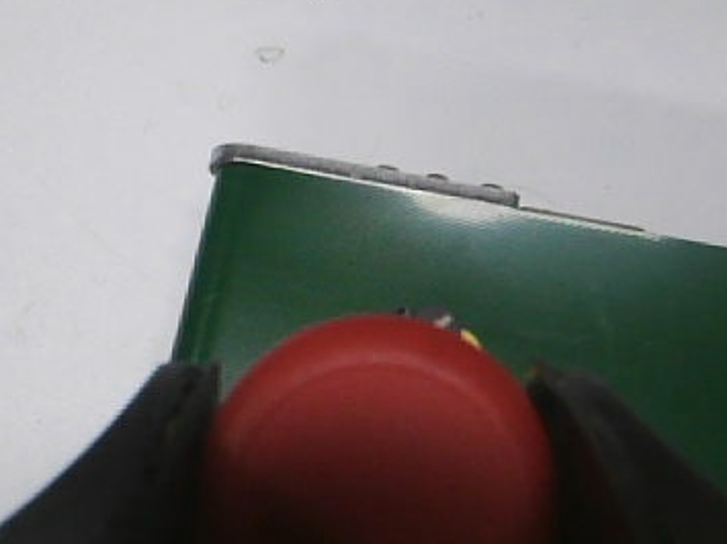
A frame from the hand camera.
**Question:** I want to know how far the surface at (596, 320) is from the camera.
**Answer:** 24.9 cm.

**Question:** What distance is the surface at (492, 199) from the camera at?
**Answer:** 25.5 cm.

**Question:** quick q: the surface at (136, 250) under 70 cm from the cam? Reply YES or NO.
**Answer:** YES.

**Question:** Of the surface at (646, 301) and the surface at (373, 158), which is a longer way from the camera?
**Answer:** The surface at (373, 158).

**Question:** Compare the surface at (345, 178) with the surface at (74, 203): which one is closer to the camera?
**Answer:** The surface at (345, 178).

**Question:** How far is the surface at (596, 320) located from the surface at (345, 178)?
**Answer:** 7.2 cm.

